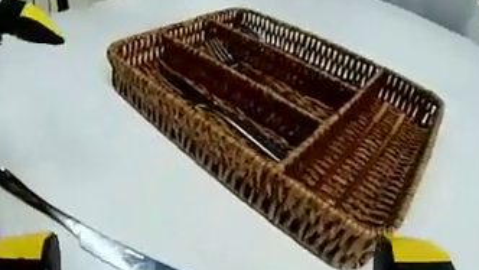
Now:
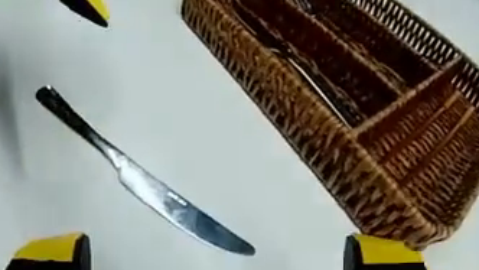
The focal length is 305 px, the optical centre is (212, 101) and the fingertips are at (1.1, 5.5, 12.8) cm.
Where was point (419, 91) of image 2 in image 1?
[341, 115]
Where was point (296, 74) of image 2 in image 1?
[223, 124]
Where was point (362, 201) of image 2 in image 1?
[303, 224]
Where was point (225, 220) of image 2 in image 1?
[181, 266]
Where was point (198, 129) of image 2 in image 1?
[142, 189]
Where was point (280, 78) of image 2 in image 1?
[206, 131]
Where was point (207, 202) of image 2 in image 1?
[161, 255]
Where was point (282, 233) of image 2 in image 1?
[235, 267]
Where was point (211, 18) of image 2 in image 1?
[138, 86]
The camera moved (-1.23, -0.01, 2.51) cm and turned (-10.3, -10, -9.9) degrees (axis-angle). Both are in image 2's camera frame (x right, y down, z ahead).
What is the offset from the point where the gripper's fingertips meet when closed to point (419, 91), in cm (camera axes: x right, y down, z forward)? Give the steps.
Same point in image 1: (341, 115)
Lens distortion: too large to triangulate
Estimated depth: about 22.3 cm
Right of the camera: about 18.1 cm
Down from the camera: about -0.9 cm
From the fingertips = (right, down, depth) - fingertips = (18.1, -0.9, 22.3) - (1.1, 5.5, 12.8) = (17.0, -6.4, 9.5) cm
Between the fingers? no
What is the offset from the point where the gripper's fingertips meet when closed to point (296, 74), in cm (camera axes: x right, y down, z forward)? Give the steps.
Same point in image 1: (223, 124)
Lens distortion: too large to triangulate
Estimated depth: about 28.7 cm
Right of the camera: about 8.1 cm
Down from the camera: about -2.7 cm
From the fingertips = (right, down, depth) - fingertips = (8.1, -2.7, 28.7) - (1.1, 5.5, 12.8) = (7.0, -8.2, 15.9) cm
Between the fingers? no
